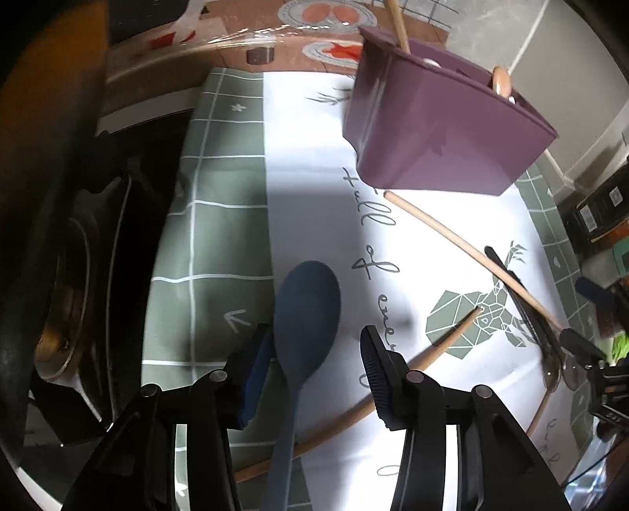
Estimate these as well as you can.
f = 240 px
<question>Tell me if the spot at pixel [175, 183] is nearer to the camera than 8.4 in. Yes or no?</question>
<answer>yes</answer>
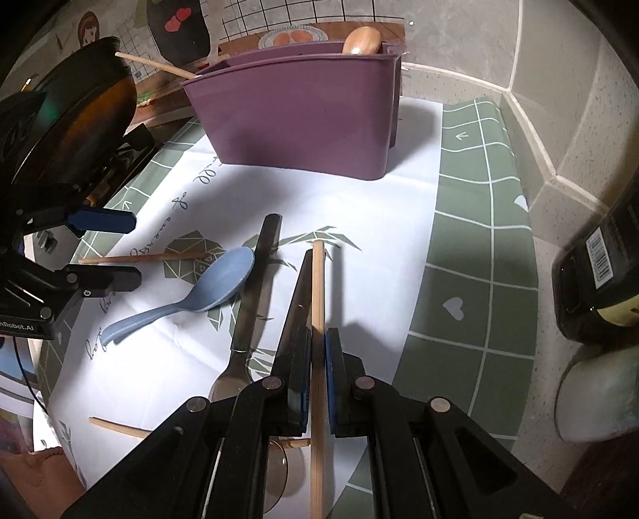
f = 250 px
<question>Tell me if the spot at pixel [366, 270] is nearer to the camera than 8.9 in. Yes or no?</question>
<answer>yes</answer>
